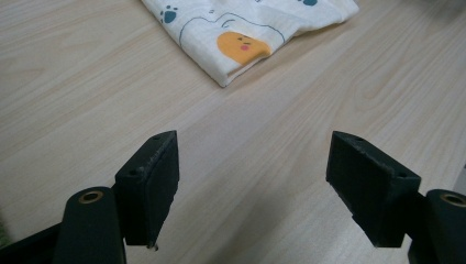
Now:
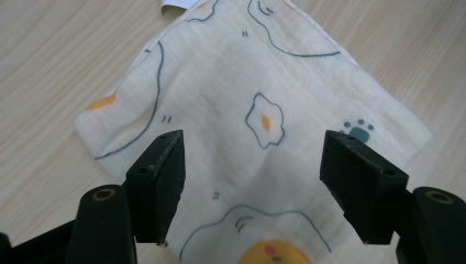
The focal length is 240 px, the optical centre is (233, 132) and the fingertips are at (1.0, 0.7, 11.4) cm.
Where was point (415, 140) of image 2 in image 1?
[346, 5]
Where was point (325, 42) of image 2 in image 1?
out of view
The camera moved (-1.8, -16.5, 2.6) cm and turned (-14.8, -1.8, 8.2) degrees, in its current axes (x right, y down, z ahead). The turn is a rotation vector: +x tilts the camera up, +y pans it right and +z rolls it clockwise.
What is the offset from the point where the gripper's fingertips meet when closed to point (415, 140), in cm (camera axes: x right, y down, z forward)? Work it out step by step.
Same point in image 1: (346, 5)
Lens distortion: small
Corrected for the turn = (346, 5) rotated by (14.8, 1.8, -8.2) degrees = (352, -113)
Disparity in y = -113 − 140 = -253 px
Pixels from centre = -113 − 132 = -245 px
Depth = (focal length × move down − pixels from centre × move ahead) ÷ disparity = (240 × (-16.5) − (-245) × 2.6) ÷ (-253) = (-3960 − (-637)) ÷ (-253) = -3323 ÷ (-253) = 13.1 cm
Right of the camera ≈ 10.1 cm
Down from the camera ≈ 0.4 cm
Offset = (right, down, depth) − fingertips = (10.1, 0.4, 13.1) − (1.0, 0.7, 11.4) = (9.1, -0.3, 1.7) cm
Would the fingertips close on that exact spot? no
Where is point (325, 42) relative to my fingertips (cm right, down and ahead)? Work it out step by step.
Same point in image 1: out of view, so can't triangulate
Depth ≈ 15.0 cm
Right of the camera ≈ 5.9 cm
Down from the camera ≈ -5.7 cm
Offset = (right, down, depth) − fingertips = (5.9, -5.7, 15.0) − (1.0, 0.7, 11.4) = (4.9, -6.4, 3.6) cm
Would the fingertips close on that exact spot? no
